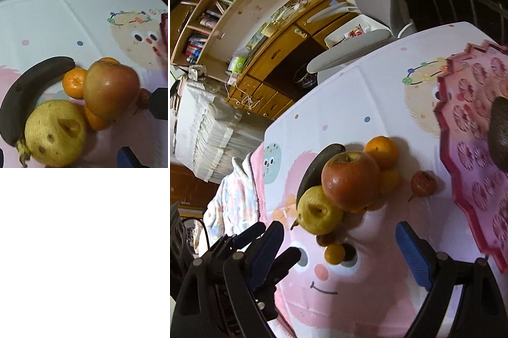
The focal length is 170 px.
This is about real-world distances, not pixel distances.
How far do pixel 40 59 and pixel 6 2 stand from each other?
16.8 cm

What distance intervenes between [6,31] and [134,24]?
26.1cm

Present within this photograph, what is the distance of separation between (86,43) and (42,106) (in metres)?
0.157

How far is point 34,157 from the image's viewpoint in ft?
0.496

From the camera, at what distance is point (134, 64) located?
0.292 m

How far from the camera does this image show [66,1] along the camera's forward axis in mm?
331

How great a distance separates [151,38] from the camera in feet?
1.114

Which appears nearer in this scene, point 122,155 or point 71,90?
point 122,155

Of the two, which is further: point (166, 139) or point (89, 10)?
point (89, 10)

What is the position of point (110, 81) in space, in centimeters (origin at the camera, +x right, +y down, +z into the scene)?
(2.6, -0.3, 16.3)

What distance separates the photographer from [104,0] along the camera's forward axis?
0.362 m

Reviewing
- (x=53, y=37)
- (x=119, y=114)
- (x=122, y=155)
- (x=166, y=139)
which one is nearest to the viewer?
(x=122, y=155)

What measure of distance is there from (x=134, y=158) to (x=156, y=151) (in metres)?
0.166

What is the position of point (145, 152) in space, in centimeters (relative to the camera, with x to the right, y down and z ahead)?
(9.4, 9.8, 22.6)

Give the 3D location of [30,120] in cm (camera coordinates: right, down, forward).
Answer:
(-5.3, 3.6, 16.0)

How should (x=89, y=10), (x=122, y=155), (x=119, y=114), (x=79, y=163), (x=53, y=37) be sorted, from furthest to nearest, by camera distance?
(x=89, y=10), (x=53, y=37), (x=79, y=163), (x=119, y=114), (x=122, y=155)

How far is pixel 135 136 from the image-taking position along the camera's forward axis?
0.766 feet

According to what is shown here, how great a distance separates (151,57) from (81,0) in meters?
0.189

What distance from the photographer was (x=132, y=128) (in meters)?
0.238

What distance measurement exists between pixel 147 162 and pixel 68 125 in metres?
0.143

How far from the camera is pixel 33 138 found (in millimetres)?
148

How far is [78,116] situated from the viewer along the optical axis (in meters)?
0.176

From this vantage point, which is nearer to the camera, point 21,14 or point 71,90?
point 71,90
